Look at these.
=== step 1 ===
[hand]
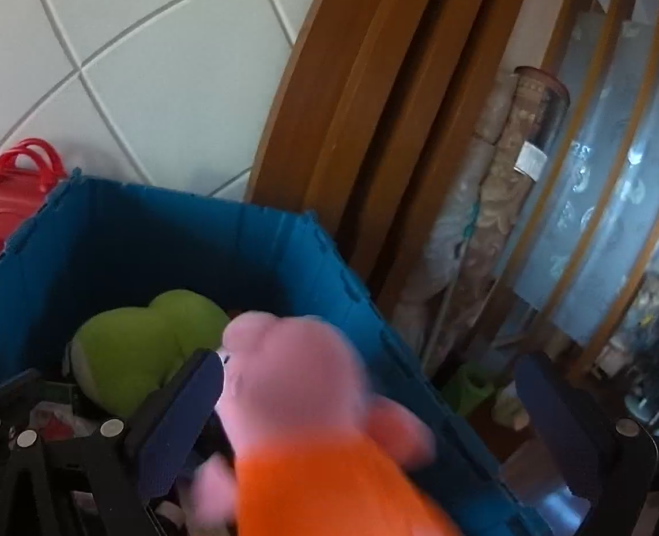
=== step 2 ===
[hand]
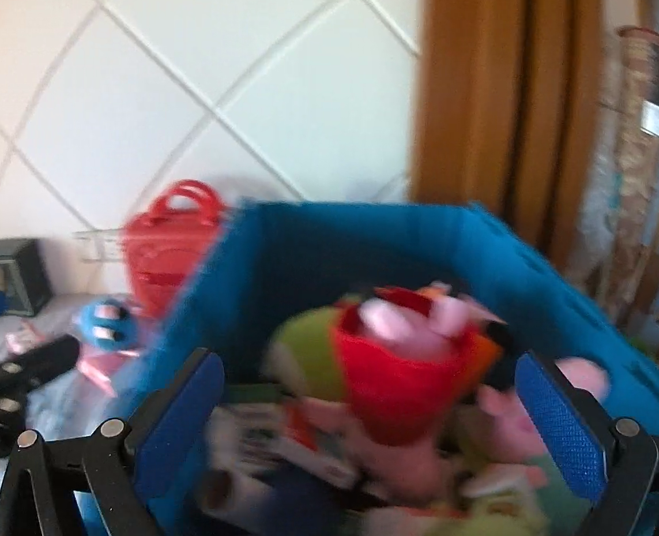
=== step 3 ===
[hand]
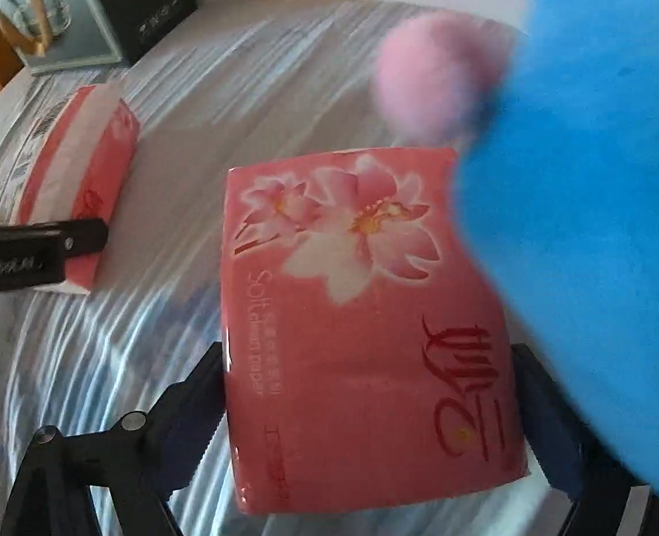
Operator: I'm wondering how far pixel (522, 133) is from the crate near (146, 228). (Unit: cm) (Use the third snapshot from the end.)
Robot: 97.0
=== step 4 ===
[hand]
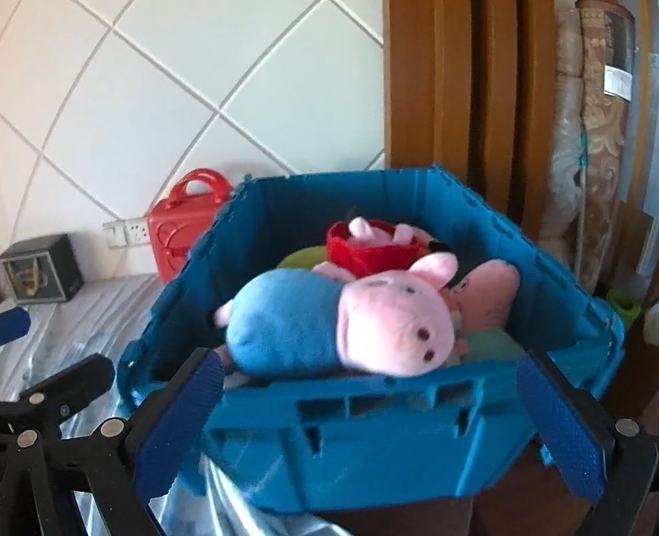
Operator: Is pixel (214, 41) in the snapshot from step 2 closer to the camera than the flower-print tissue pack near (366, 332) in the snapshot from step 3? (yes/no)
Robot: no
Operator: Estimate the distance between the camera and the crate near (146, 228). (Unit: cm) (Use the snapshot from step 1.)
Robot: 50.1
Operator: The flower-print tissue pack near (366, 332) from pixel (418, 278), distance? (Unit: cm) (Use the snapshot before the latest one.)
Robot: 2.2
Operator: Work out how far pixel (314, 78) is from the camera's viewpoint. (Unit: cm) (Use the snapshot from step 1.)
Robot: 61.6
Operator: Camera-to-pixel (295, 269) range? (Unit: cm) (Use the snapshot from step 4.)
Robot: 28.1
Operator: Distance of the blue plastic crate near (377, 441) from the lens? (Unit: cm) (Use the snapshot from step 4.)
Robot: 25.5
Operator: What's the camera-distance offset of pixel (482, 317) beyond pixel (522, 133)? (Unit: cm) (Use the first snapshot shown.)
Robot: 37.3
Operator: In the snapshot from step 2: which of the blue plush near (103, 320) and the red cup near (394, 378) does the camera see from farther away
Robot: blue plush
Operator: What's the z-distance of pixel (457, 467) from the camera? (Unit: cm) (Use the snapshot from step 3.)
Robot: 8.2
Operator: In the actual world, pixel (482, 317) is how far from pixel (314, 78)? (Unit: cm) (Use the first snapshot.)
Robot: 103.2
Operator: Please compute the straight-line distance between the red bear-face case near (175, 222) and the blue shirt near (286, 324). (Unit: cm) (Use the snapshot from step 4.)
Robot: 65.2
